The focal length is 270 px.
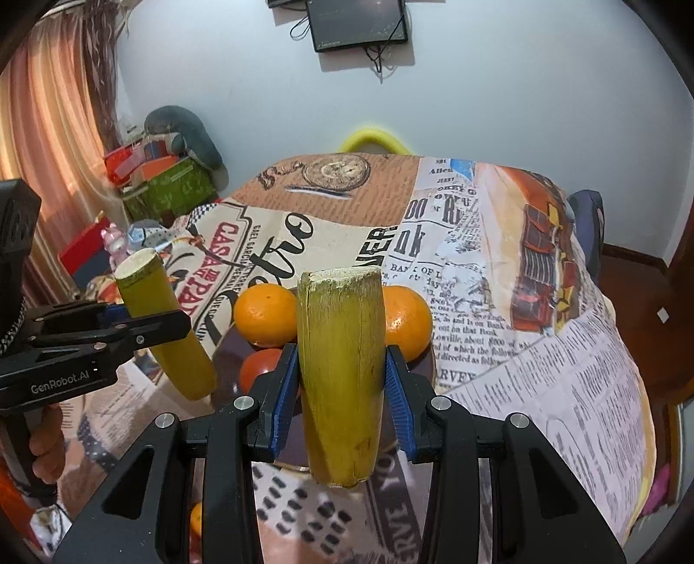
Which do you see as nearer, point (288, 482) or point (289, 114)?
point (288, 482)

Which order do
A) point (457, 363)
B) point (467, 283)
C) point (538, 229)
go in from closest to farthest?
point (457, 363)
point (467, 283)
point (538, 229)

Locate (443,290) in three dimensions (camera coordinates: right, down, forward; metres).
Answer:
(0.115, 0.003, 0.283)

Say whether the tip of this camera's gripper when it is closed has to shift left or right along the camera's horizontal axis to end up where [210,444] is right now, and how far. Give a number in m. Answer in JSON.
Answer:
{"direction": "left", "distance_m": 0.036}

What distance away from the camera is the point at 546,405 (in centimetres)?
15.9

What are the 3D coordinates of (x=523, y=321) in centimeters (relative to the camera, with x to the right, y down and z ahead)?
(18.6, 3.5, 22.3)

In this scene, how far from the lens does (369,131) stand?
106.8 centimetres

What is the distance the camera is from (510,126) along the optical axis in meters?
0.836

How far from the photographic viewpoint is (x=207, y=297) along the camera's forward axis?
1.077ft

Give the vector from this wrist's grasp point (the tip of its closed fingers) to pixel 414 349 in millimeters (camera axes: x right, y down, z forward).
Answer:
(56, 11, 68)

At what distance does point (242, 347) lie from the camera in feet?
0.800

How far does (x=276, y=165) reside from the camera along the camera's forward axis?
0.511 metres

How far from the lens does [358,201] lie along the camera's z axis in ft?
1.433

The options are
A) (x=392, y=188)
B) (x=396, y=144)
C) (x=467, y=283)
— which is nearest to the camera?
(x=467, y=283)

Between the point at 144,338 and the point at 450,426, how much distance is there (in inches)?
5.88

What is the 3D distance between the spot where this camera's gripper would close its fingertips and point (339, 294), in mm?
47

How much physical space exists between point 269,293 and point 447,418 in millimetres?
196

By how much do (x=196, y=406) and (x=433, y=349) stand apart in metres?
0.230

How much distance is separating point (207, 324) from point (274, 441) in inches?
10.01

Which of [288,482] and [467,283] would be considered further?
[467,283]

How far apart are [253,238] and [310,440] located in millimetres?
360

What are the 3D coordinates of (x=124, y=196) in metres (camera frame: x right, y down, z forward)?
(-1.278, -0.540, 1.140)

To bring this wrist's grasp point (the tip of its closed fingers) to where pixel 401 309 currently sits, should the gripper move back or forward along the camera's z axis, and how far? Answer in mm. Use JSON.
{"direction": "forward", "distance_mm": 70}

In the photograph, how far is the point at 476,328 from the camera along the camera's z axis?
232mm

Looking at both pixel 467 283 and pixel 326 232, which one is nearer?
pixel 467 283

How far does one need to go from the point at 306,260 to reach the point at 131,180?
1430 mm

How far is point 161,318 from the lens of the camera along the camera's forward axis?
13.2 cm
